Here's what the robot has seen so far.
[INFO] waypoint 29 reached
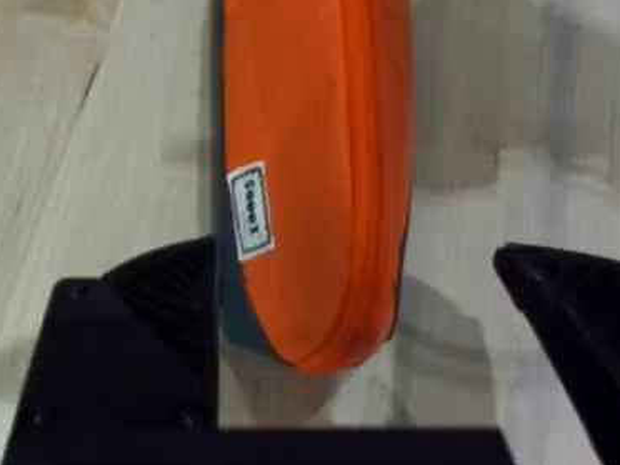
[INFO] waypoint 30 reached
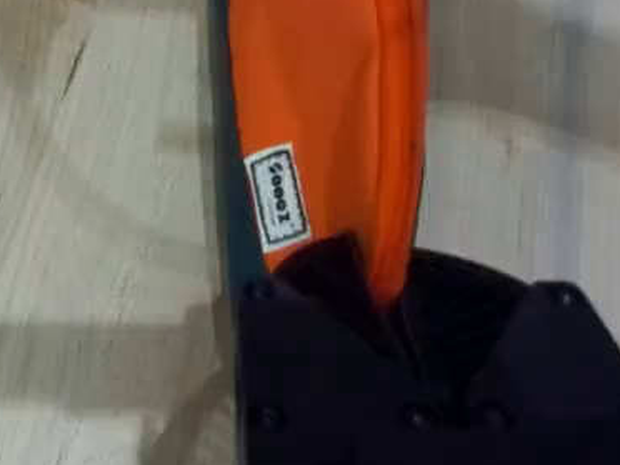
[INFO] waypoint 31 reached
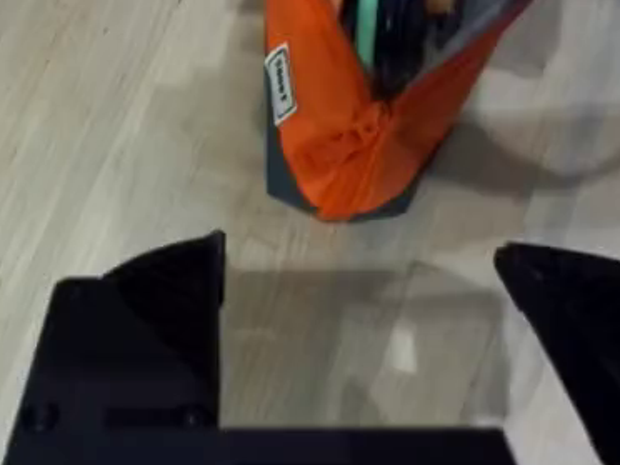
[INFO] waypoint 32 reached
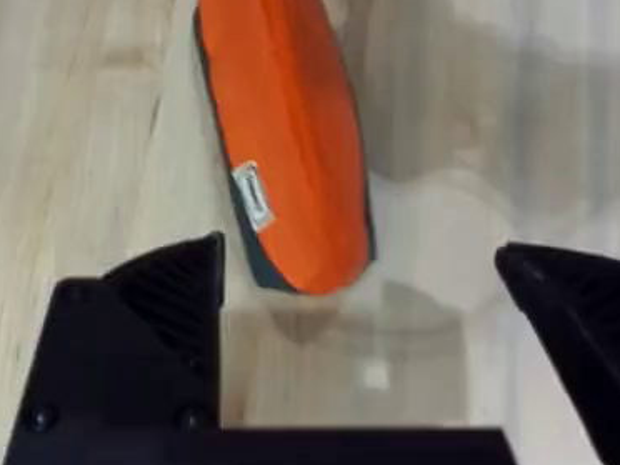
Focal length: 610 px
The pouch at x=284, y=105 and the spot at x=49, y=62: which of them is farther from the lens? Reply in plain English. The spot at x=49, y=62, by depth.
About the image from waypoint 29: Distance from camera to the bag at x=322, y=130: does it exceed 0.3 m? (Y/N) N
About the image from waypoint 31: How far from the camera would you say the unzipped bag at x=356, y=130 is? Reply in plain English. It's 0.266 m away.
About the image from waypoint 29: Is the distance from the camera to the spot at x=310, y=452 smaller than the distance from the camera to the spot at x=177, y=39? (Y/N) Y
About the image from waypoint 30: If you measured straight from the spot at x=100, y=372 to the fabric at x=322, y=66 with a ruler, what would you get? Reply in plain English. My estimate is 0.143 m.
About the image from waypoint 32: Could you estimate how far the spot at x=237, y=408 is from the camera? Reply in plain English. 0.364 m from the camera.
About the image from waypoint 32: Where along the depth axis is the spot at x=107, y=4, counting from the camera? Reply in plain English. Somewhere near 0.416 m.
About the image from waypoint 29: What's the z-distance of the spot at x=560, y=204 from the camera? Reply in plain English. That's 0.331 m.
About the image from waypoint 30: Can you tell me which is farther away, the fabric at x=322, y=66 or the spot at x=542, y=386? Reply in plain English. Looks like the fabric at x=322, y=66.
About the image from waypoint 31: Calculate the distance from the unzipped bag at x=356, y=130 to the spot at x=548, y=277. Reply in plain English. Roughly 0.106 m in a straight line.
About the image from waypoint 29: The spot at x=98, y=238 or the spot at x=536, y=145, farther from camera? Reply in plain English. The spot at x=536, y=145 sits farther back.
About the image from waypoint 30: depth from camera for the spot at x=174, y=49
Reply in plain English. About 0.279 m.
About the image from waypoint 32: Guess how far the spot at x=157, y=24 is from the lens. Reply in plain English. 0.415 m, roughly.
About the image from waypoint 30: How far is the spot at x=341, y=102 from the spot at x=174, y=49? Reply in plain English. Roughly 0.118 m in a straight line.
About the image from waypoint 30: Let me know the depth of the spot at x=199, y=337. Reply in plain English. Roughly 0.246 m from the viewpoint.
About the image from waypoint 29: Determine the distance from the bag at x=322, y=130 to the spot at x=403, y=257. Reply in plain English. It comes to 0.108 m.
